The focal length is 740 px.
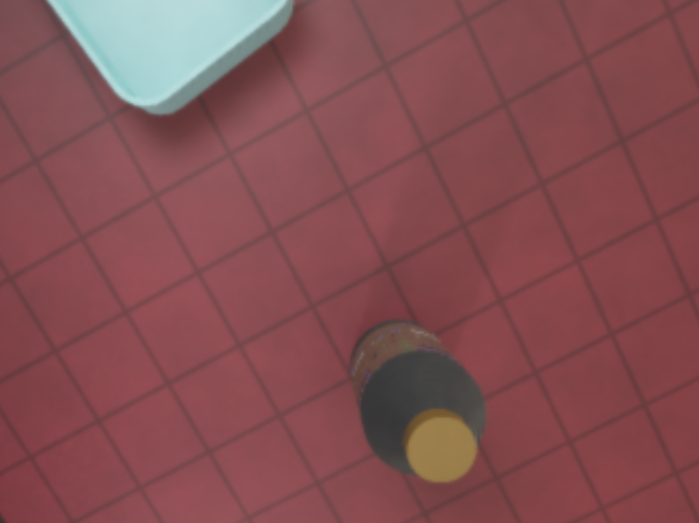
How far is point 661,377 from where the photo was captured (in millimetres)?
488

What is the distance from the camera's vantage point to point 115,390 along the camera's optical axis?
46.7cm

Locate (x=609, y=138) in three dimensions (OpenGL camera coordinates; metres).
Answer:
(0.156, 0.072, -0.472)

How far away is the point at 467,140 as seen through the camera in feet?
1.53

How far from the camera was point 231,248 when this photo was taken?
1.523 ft

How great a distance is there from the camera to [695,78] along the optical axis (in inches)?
18.59

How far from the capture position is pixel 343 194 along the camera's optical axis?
0.47 m

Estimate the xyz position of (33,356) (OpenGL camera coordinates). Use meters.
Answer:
(-0.205, -0.061, -0.462)

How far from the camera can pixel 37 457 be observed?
468 mm

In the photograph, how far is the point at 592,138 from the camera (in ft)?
1.55
